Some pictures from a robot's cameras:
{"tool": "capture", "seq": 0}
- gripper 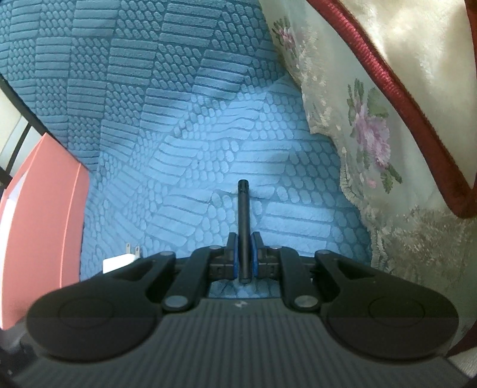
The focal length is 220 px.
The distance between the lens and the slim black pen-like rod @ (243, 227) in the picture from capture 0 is 0.136 m.
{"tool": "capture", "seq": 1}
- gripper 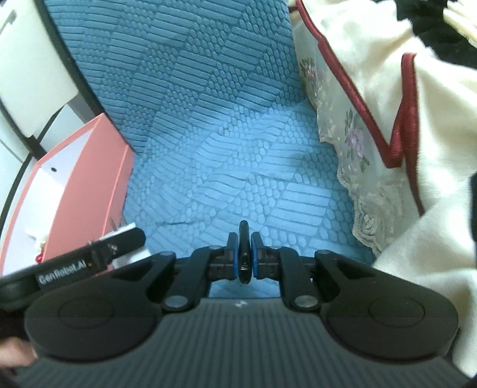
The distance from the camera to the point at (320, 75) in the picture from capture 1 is 0.265 m.
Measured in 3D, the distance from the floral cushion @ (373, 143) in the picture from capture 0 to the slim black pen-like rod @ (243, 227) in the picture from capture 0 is 0.096 m.
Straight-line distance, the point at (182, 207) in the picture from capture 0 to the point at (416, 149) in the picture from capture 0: 0.209 m.
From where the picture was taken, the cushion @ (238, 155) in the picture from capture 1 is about 0.338 m away.
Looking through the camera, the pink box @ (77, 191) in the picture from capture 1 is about 0.252 m away.
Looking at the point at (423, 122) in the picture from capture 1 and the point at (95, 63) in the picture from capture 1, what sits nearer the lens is the point at (423, 122) in the picture from capture 1.
